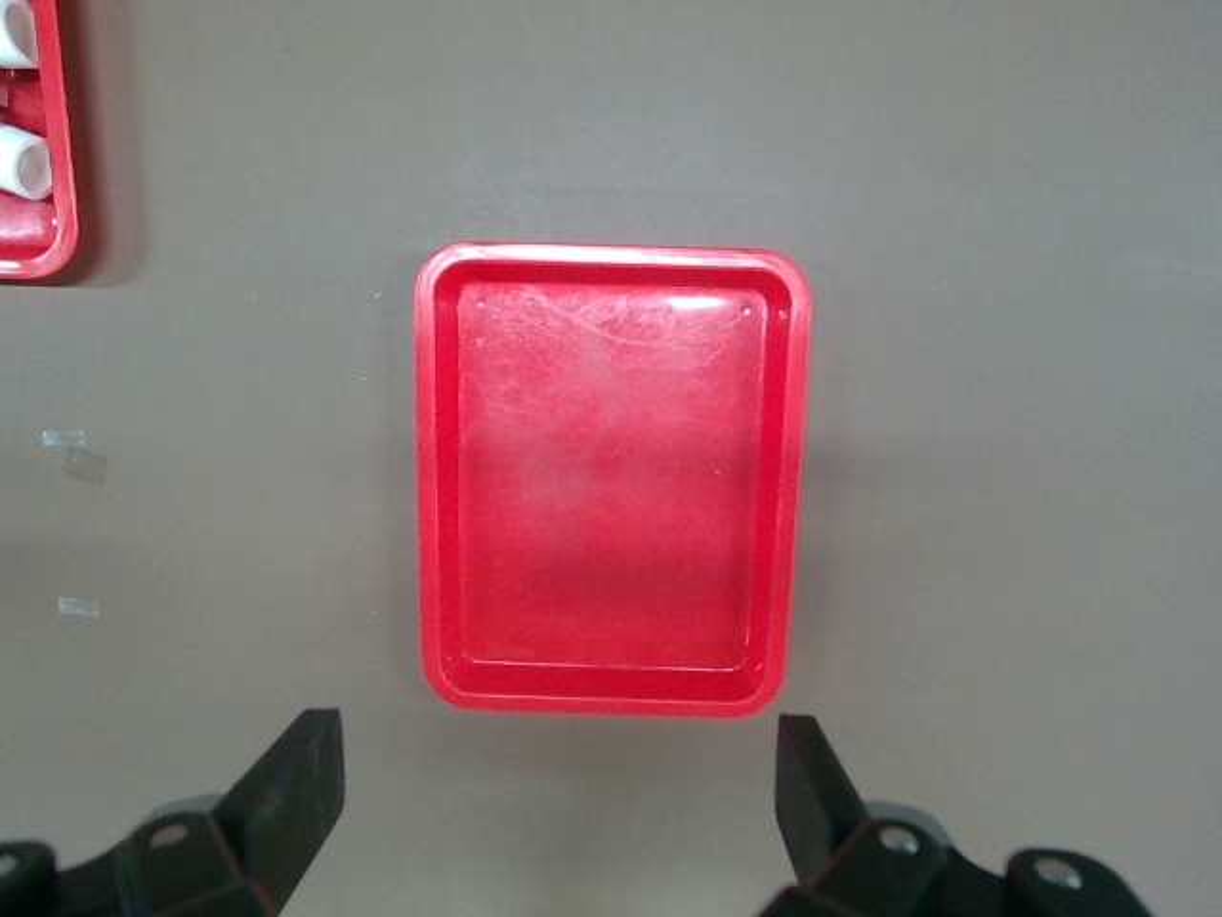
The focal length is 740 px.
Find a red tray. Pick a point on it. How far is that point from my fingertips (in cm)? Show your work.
Where the fingertips would meet: pixel (567, 730), depth ≈ 16.4 cm
Red tray: pixel (613, 392), depth ≈ 52.8 cm
Forward = object depth - fingertip depth = 52.8 - 16.4 = 36.4 cm
Right of the fingertips ≈ 0.9 cm
Down from the fingertips ≈ -10.9 cm
Straight-line distance = sqrt(forward^2 + right^2 + down^2) = sqrt(36.4^2 + 0.9^2 + (-10.9)^2) = 38.0 cm
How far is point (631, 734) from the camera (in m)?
0.573
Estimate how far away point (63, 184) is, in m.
0.484
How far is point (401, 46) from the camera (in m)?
0.491
